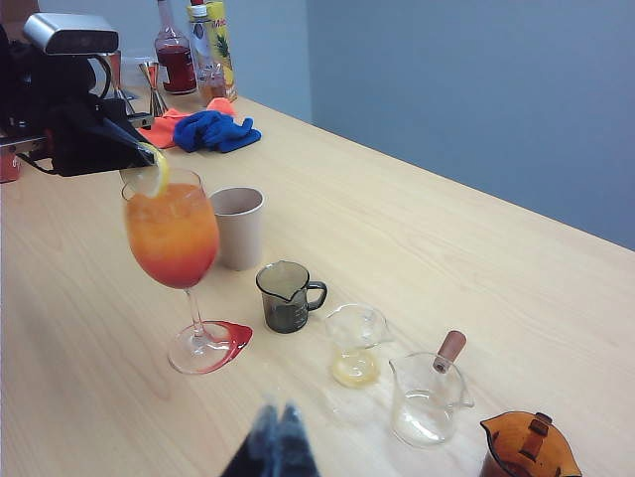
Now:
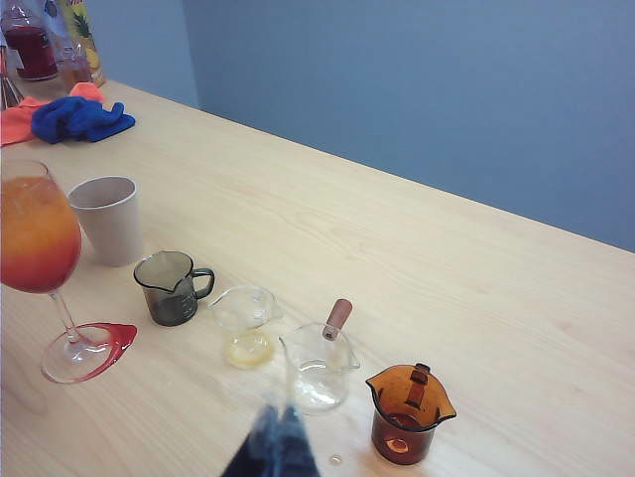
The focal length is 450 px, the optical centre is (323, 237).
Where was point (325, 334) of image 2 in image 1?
[436, 365]
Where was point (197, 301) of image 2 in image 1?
[309, 313]
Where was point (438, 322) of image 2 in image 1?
[559, 370]
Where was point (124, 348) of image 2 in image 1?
[240, 348]
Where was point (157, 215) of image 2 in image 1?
[275, 225]
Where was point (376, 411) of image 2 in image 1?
[490, 457]
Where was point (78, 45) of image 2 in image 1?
[218, 64]
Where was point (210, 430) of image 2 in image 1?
[314, 442]
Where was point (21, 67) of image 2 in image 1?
[167, 81]
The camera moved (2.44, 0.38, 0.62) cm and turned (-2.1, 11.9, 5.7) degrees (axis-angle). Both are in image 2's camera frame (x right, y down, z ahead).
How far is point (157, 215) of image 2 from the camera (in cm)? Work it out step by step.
In image 1: (275, 225)
Lens distortion: small
With the camera's turn undone = (275, 225) rotated by (2.1, -11.9, -5.7) degrees = (175, 217)
Disparity in x = 175 − 157 = 18 px
Pixels from centre = 175 − 323 = -148 px
Depth = (focal length × move right − pixels from centre × move ahead) ÷ disparity = (450 × 2.44 − (-148) × 0.62) ÷ 18 = (1098 − (-91.76)) ÷ 18 = 1189.76 ÷ 18 = 66.1 cm
